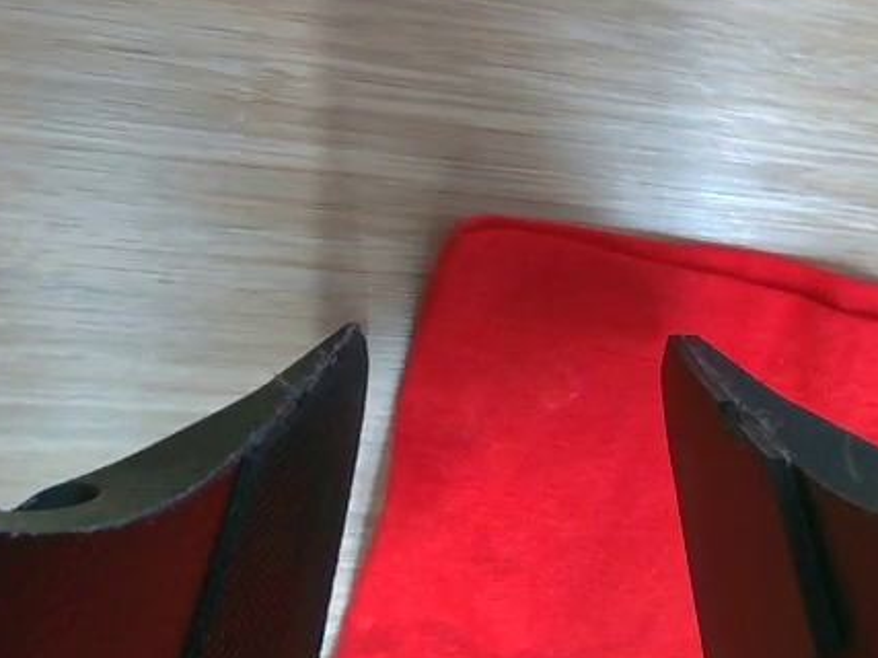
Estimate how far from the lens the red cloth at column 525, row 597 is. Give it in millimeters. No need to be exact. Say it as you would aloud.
One hundred eighty-two millimetres.
